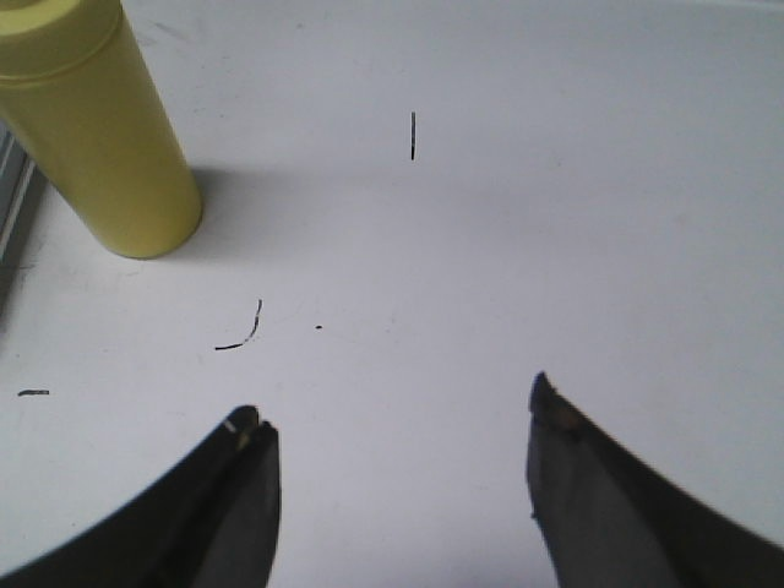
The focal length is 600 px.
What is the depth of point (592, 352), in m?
0.341
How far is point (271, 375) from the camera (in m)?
0.325
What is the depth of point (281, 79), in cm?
41.3
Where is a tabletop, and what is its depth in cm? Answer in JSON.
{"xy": [413, 136], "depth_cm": 40.0}
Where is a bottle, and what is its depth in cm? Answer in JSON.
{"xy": [92, 123], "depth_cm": 24.6}
